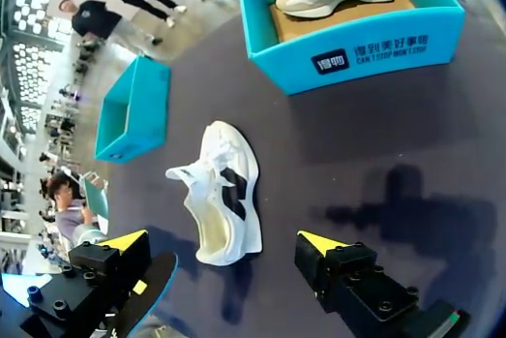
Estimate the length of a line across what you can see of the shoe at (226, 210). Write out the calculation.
Actual size ≈ 24.0 cm
Endpoints: (201, 142), (243, 255)
Size in pixels = √((243 - 201)² + (255 - 142)²) = 121 px
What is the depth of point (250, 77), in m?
0.45
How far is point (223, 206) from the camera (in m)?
0.34
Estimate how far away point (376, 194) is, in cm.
25.1
